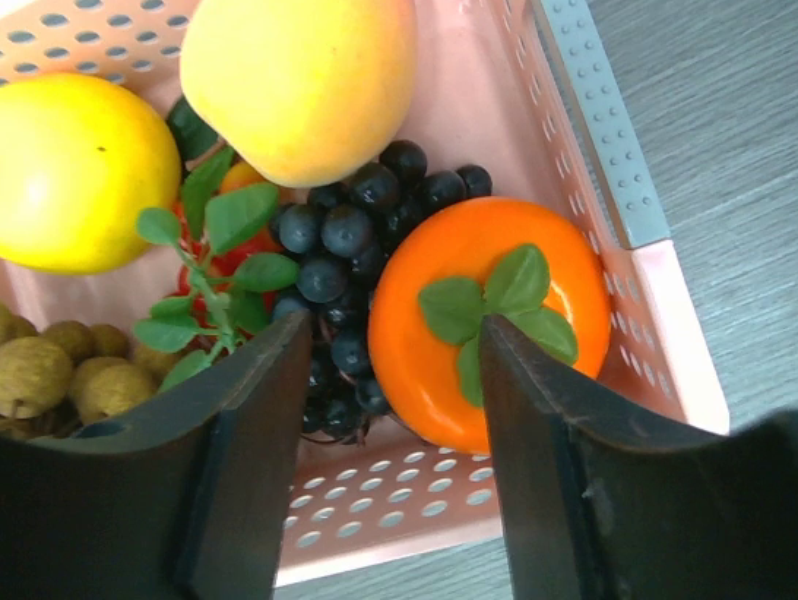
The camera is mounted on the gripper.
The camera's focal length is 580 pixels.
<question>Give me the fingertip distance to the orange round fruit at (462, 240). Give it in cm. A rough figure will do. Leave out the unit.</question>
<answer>5</answer>
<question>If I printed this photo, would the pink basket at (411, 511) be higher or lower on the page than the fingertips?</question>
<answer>lower</answer>
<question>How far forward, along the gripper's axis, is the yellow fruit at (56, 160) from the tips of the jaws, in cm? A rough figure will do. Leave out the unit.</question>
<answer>7</answer>
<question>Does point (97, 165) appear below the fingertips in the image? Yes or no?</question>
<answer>no</answer>
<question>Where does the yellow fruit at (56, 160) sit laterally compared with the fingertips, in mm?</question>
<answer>119 left</answer>
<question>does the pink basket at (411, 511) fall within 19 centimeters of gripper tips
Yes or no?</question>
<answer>yes</answer>
